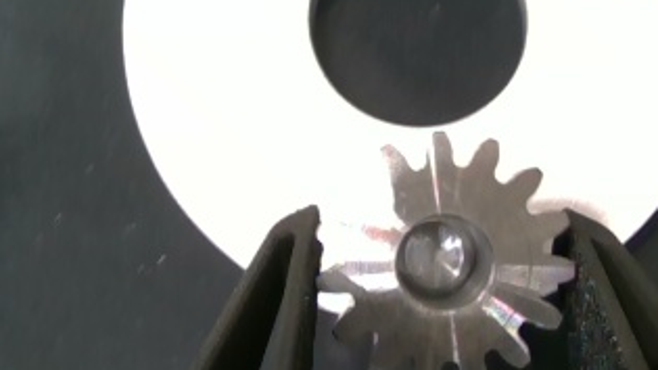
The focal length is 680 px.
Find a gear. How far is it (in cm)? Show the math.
Position in the image: (452, 281)
Edge pixels: (379, 228), (561, 321)
Span in the image = √((561 - 379)² + (321 - 228)²) = 204 px
True span ≈ 3.4 cm
Distance = focal length · true span / span in the image = 680 · 3.4 / 204 = 11.3 cm
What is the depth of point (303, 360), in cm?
9.3
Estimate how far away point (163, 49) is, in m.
0.159
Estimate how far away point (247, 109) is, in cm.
15.8
